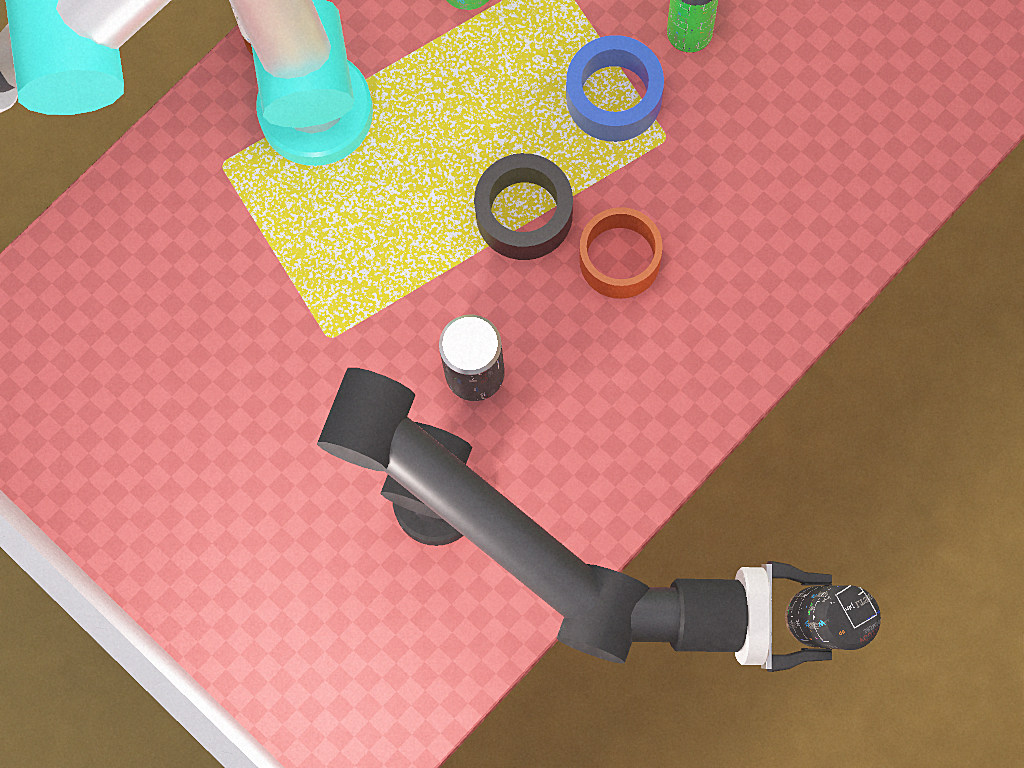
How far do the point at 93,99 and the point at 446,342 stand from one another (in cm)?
45.2

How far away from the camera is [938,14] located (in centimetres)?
237.5

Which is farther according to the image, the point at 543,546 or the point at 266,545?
the point at 266,545

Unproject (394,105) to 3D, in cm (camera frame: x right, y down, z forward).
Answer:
(-13.5, -32.1, 236.3)

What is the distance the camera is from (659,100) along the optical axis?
230.9 cm

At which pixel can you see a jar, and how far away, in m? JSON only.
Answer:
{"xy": [833, 617], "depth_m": 1.972}

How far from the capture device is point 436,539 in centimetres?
220.1

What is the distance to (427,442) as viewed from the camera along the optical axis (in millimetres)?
1935

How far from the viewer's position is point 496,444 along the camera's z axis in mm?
2259

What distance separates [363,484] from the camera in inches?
88.63

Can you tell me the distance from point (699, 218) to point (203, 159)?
22.46 inches

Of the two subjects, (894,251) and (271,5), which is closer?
(271,5)

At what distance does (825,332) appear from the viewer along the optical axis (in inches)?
89.84

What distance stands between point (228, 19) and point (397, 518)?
119.3 centimetres

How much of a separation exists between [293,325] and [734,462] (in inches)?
33.98

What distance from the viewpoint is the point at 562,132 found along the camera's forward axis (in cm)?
234.9

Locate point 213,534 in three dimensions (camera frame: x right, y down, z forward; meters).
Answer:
(-0.326, 0.164, 2.241)
